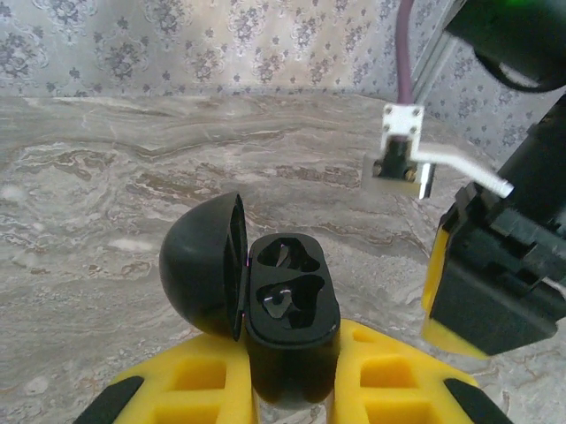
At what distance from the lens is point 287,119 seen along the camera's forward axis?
1.759ft

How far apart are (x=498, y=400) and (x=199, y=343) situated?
29.5 cm

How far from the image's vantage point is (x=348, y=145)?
0.527m

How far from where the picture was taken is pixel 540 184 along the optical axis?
0.169 metres

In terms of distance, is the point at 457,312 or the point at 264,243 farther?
the point at 457,312

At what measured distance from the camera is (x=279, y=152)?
45.6 cm

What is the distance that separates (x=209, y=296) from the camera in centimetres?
6.5

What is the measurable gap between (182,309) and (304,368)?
0.087ft

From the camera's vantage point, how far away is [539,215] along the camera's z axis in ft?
0.556

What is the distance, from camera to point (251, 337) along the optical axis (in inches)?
2.65

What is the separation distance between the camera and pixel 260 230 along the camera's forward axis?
0.338 metres

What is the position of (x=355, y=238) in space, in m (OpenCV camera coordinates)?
(0.072, 0.027, 0.369)

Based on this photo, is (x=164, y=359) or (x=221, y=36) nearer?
(x=164, y=359)

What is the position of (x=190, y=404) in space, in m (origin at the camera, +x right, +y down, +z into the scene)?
(-0.016, 0.031, 0.056)

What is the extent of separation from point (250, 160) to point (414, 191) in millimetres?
259

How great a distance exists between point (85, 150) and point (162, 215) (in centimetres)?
12.0

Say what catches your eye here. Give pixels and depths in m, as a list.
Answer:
- black charging case (287, 305): 0.080 m
- domed lid (199, 265): 0.065 m

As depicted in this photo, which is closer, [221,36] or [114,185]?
[114,185]
